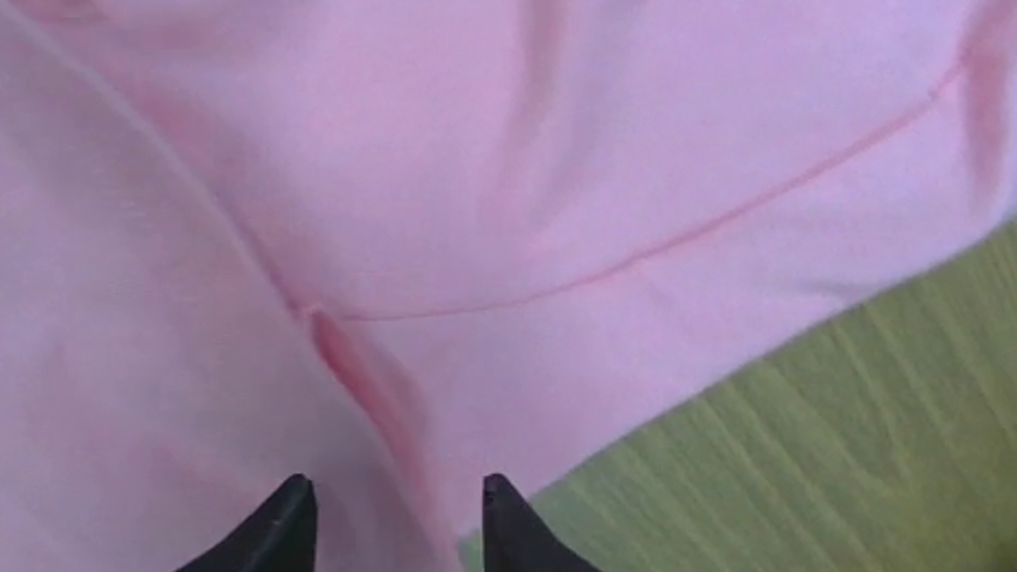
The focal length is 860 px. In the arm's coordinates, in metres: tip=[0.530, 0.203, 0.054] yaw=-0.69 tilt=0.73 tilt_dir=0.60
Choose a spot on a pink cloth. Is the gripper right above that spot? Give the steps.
Pink cloth: at (169, 180)
Going straight down, the gripper lands at: (363, 449)
Gap right in the picture ~ -0.035 m
Gap up in the picture ~ 0.055 m
Picture right, in the arm's axes = (cos(yaw), sin(yaw)) = (cos(-0.69), sin(-0.69)) = (0.771, -0.637)
Picture up, in the arm's axes = (-sin(yaw), cos(yaw)) = (0.637, 0.771)
Move = gap right * picture right + gap up * picture up = -0.035 * (0.771, -0.637) + 0.055 * (0.637, 0.771) = (0.008, 0.065) m
Goal = tip + move = (0.530, 0.203) + (0.008, 0.065) = (0.538, 0.268) m
Distance to move = sqrt(0.008**2 + 0.065**2) = 0.065 m
Lined up (within 0.02 m)? 0.065 >= 0.02, so no
